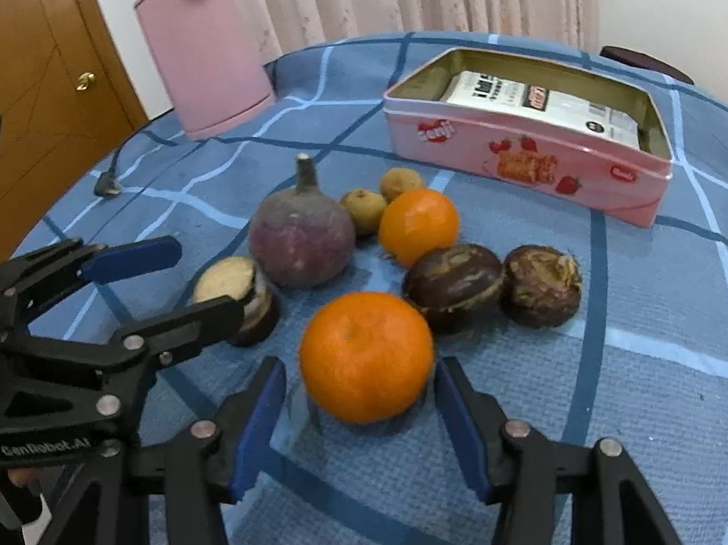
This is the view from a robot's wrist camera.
**Question:** what depth is the open pink tin at (525, 147) at
Report lengths in centimetres. Digits only.
**Answer:** 17.1

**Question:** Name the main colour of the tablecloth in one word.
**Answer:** Blue

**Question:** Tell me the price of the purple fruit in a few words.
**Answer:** Can't tell from the photo.

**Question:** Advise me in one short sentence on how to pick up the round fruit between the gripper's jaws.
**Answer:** Close the jaws gently around its sides so the skin isn't squashed.

**Question:** How far away does the large purple fruit at (301, 240) sit from the point where this was shot? Report lengths in centimetres. Digits only.
**Answer:** 13.9

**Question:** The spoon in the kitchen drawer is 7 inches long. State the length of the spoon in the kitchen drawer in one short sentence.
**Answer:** The spoon is 7 inches long.

**Question:** Width of the large purple fruit at (301, 240) please. Report lengths in centimetres. Digits only.
**Answer:** 4.6

